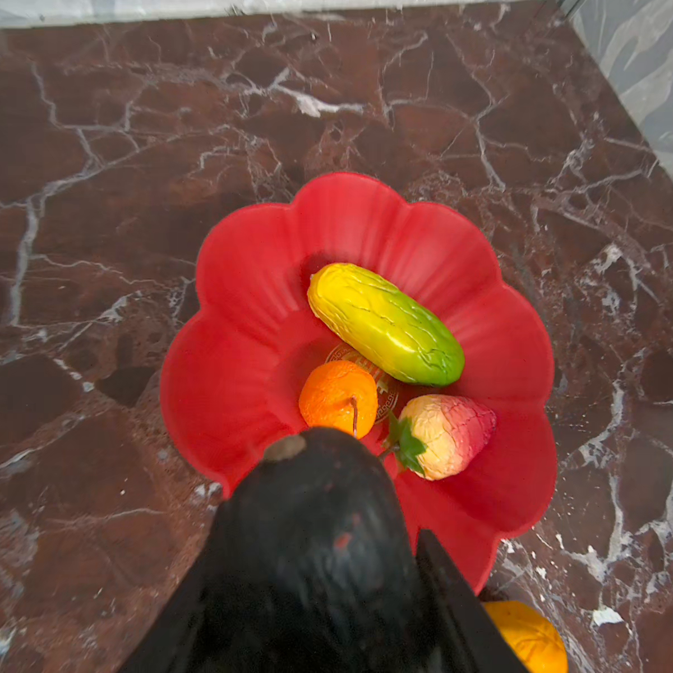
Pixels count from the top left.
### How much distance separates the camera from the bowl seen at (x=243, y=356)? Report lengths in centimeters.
About 24.0 centimeters

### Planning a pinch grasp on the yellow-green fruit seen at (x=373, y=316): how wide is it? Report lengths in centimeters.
About 4.8 centimeters

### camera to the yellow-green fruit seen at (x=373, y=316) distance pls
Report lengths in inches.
About 9.6 inches

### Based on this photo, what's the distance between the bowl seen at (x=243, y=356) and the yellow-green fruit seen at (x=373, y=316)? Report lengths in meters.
About 0.087 meters

